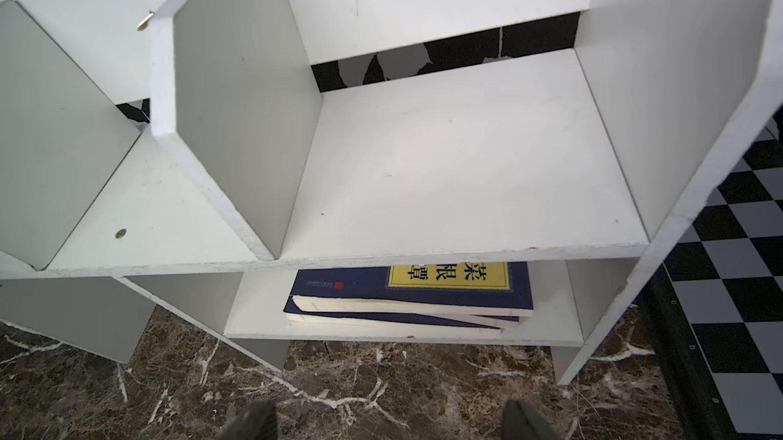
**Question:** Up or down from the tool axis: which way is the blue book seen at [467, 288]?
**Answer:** Down

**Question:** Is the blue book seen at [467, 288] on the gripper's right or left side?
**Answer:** Right

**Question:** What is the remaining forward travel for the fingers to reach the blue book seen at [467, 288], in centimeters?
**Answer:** 15 centimeters

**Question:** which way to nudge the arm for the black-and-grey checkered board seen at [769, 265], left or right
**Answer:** Right

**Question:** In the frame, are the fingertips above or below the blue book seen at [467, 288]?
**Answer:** Below

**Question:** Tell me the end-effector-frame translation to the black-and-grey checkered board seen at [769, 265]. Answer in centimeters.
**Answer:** Right by 36 centimeters, down by 9 centimeters, forward by 21 centimeters

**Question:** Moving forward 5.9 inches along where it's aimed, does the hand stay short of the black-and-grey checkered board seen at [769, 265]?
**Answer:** Yes

